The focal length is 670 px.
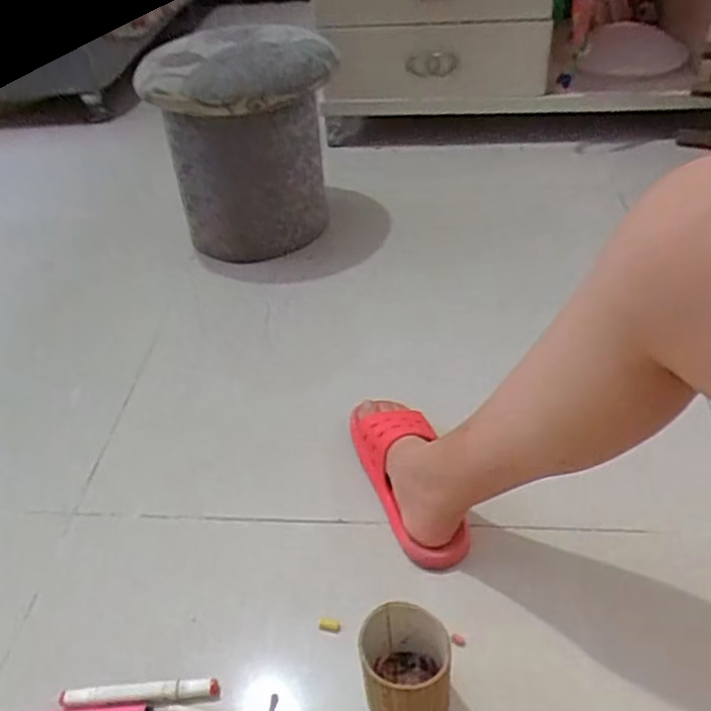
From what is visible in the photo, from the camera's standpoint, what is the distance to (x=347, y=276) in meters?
1.215

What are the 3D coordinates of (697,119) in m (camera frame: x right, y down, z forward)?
(0.814, -0.561, 1.591)

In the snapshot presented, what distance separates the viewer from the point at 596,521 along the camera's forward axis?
0.782 metres

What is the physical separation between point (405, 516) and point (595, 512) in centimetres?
23.2

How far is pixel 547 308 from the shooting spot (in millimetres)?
1552

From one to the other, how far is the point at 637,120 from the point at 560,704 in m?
1.461

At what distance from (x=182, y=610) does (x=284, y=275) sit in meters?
0.685

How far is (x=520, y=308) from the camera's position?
1.538 m

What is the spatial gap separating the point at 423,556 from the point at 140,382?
20.92 inches

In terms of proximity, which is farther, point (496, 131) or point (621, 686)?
point (496, 131)

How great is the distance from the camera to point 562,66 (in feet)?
5.222

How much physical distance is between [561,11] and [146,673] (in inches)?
63.59

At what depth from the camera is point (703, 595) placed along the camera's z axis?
70.2 centimetres

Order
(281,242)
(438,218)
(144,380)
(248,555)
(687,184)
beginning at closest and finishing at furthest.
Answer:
(687,184) < (248,555) < (144,380) < (281,242) < (438,218)

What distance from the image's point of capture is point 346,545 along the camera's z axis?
0.767 m

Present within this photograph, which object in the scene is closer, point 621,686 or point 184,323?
point 621,686

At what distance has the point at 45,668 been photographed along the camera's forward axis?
69.4cm

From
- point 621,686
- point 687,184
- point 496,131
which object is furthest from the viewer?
point 496,131

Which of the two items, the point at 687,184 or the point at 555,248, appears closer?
the point at 687,184

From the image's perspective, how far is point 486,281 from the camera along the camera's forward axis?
1473 millimetres

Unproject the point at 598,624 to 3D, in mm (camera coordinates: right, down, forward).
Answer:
(249, 276, 685)

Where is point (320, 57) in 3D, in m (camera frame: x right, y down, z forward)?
(-0.056, -0.476, 1.068)
